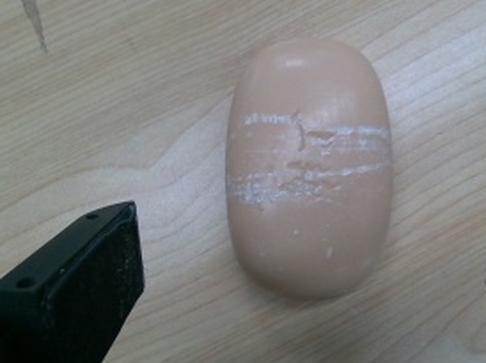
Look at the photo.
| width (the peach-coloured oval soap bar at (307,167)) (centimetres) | 5.6 |
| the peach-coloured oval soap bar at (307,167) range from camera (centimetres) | 12.5 |
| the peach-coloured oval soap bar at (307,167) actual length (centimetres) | 9.1 |
